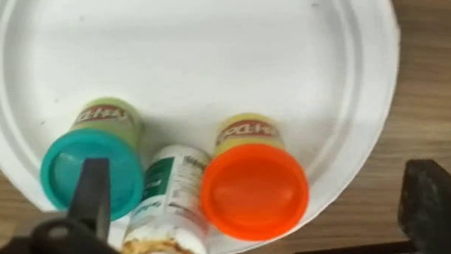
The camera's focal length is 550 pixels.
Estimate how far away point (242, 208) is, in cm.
26.4
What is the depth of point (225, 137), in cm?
28.3
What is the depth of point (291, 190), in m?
0.256
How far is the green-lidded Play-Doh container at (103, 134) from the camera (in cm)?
25.7
